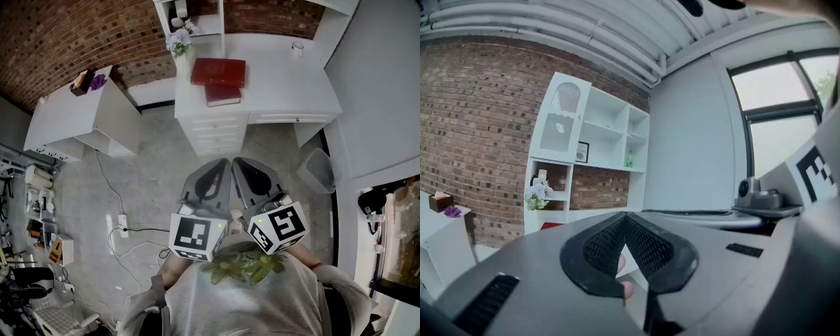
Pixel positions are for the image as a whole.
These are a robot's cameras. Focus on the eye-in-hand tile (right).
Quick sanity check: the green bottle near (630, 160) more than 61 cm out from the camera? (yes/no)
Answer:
yes
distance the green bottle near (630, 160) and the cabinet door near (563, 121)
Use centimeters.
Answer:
78.6 cm
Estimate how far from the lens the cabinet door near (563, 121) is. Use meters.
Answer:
0.642 m
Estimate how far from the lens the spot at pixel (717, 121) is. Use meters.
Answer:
0.939 m
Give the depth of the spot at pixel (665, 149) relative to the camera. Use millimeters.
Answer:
1366 mm
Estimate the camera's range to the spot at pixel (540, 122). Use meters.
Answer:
0.554 m
